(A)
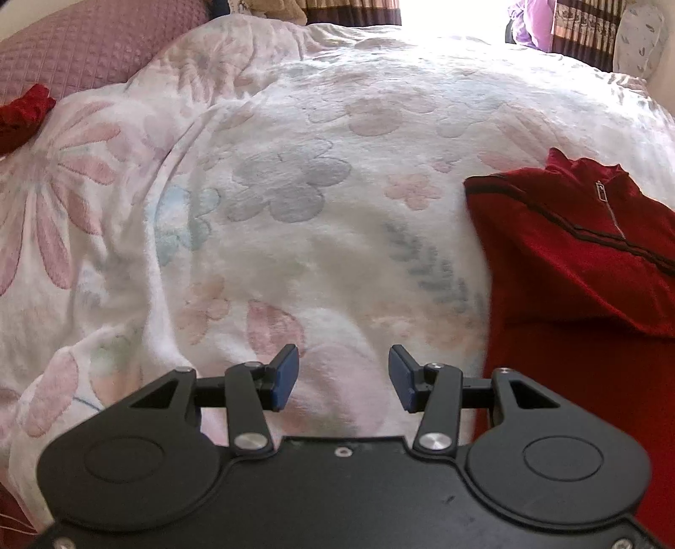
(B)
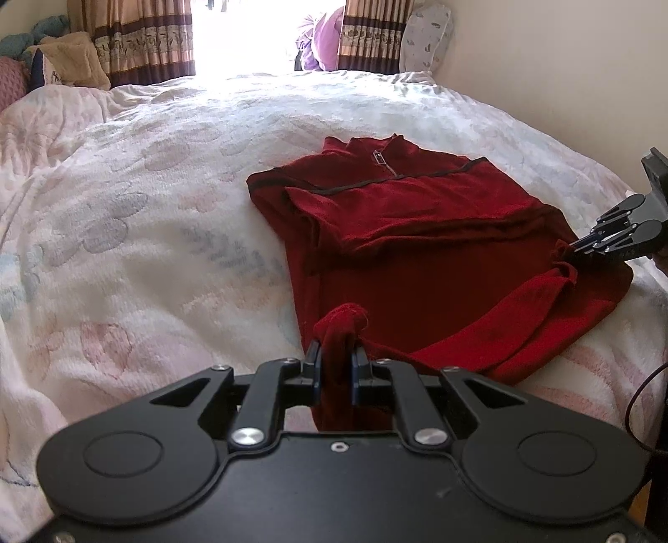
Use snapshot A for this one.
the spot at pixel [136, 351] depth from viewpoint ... 0.247 m.
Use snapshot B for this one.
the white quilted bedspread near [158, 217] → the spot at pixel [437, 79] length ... 2.371 m.
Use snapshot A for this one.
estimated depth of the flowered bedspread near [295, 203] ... 0.354 m.
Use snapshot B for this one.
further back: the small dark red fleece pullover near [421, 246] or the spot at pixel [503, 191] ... The spot at pixel [503, 191].
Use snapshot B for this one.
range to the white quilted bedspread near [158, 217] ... 0.327 m.
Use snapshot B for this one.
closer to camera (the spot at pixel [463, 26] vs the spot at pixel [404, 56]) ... The spot at pixel [463, 26].
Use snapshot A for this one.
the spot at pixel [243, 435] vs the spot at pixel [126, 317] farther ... The spot at pixel [126, 317].
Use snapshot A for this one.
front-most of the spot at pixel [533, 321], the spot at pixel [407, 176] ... The spot at pixel [533, 321].
